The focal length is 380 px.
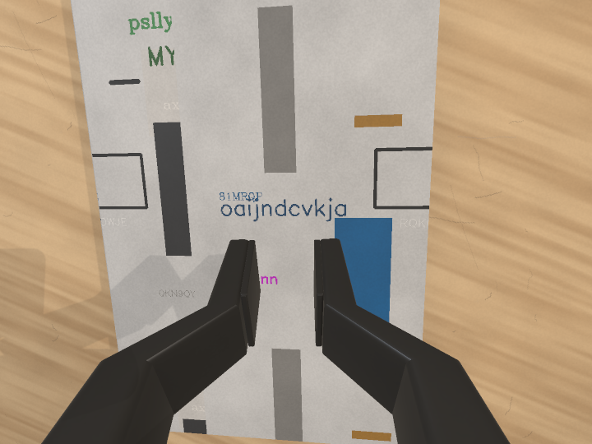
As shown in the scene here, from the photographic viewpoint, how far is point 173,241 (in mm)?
158

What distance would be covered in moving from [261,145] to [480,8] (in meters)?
0.092

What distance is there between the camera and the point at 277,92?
5.51 inches

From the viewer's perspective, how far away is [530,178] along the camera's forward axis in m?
0.146

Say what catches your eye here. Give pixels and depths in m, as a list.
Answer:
- book (268, 169): 0.146 m

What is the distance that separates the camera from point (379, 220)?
145 mm

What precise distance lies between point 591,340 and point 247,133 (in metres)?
0.163

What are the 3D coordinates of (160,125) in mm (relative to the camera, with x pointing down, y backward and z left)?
(-38, -148, 53)

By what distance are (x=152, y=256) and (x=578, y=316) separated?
0.177 m

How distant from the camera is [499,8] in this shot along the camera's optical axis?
5.31 inches

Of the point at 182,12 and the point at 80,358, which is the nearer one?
the point at 182,12

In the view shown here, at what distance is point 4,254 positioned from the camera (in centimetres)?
18.2

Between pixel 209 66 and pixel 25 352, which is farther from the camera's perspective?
pixel 25 352

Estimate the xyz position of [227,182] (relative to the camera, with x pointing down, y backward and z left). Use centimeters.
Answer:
(-1.5, -15.0, 2.7)

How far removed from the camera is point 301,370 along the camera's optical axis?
163mm

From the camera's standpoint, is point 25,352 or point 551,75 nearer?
point 551,75

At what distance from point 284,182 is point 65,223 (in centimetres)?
10.7

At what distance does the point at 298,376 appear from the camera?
164mm
